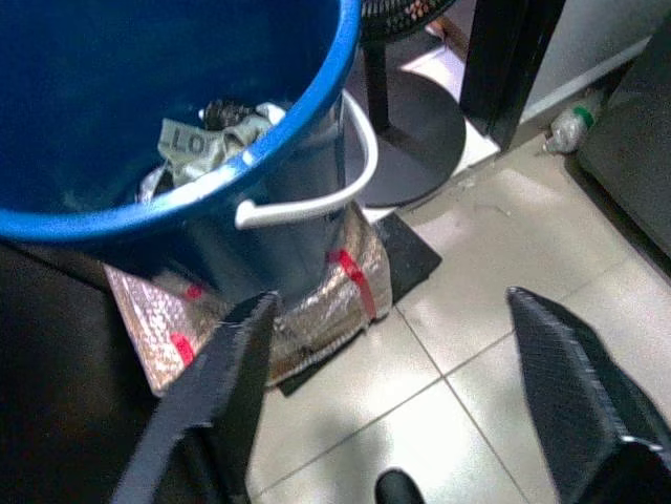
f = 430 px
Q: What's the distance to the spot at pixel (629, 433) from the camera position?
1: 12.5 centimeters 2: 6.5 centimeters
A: 2
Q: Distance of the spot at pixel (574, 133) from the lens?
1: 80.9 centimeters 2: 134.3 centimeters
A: 1
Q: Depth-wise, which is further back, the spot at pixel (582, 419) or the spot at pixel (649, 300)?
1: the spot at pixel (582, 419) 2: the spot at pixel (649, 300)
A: 2
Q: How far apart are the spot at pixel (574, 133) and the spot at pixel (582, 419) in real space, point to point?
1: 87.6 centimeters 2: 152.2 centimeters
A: 1
